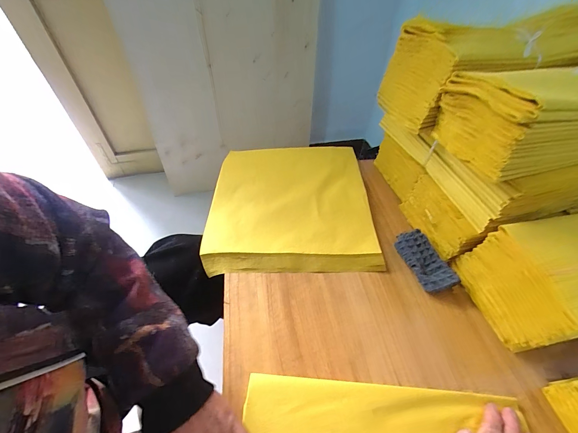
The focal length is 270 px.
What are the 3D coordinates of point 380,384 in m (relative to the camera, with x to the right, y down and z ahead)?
(0.112, 0.206, 0.337)

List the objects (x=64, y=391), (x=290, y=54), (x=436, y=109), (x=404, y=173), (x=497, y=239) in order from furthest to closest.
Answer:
(x=290, y=54) > (x=404, y=173) > (x=436, y=109) > (x=497, y=239) > (x=64, y=391)

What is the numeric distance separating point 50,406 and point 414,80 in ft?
1.861

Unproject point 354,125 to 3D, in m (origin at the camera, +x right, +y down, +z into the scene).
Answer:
(0.292, -0.409, 1.232)

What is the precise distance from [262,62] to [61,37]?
0.592m

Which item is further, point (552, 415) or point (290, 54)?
point (290, 54)

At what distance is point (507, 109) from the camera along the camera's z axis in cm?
29.8

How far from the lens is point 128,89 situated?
0.927 m

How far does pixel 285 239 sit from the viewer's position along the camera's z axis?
47.0 centimetres

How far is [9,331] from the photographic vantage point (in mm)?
172

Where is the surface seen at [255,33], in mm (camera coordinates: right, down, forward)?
(-98, -527, 788)

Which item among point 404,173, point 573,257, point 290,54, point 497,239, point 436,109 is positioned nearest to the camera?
point 573,257

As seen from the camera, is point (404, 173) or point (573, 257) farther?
point (404, 173)

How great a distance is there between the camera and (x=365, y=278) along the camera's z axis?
17.27 inches

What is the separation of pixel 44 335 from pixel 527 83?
519 millimetres

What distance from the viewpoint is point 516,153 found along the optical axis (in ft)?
1.033

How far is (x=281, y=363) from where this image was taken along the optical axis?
356 mm

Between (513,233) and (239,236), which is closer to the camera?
(513,233)

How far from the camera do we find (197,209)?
1193 mm

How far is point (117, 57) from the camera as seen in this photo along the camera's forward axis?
825 millimetres

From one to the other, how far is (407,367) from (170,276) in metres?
0.380

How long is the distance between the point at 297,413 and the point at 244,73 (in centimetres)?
103.5

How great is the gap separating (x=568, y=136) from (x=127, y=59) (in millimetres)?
1031
